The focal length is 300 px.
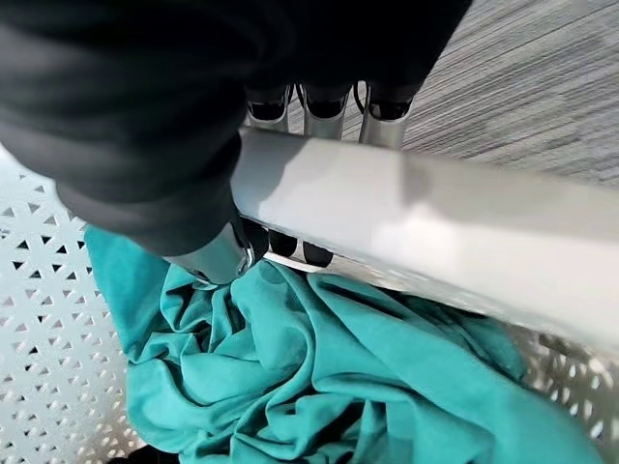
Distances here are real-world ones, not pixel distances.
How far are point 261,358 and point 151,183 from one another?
119mm

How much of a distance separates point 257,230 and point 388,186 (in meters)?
0.052

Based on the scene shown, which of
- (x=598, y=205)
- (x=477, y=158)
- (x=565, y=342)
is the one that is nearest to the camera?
(x=598, y=205)

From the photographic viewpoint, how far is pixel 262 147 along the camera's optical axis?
0.285 feet

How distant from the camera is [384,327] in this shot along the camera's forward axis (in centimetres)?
13.3

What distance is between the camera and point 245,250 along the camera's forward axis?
11.0 centimetres

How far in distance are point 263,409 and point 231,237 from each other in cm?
10.3

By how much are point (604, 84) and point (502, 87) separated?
157mm

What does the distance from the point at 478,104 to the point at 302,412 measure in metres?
0.701

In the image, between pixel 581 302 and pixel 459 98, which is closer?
pixel 581 302

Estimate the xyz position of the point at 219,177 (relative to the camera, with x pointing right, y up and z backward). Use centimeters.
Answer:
(-1.7, 1.6, -6.9)

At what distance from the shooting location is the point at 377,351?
0.437 feet

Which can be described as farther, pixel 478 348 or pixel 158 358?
pixel 158 358

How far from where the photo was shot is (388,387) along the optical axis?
0.134 m

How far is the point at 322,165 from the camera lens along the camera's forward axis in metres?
0.085

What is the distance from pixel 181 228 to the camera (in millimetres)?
79

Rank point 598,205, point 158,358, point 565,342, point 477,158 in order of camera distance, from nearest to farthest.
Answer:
1. point 598,205
2. point 565,342
3. point 158,358
4. point 477,158

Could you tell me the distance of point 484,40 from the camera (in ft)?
2.050

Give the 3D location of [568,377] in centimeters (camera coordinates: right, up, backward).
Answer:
(14.3, -6.8, -15.5)

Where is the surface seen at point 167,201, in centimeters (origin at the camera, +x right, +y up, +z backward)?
(-2.8, 1.0, -6.8)

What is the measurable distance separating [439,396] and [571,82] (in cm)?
69.0

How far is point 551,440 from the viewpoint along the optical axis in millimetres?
112

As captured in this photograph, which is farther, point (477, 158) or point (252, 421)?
point (477, 158)
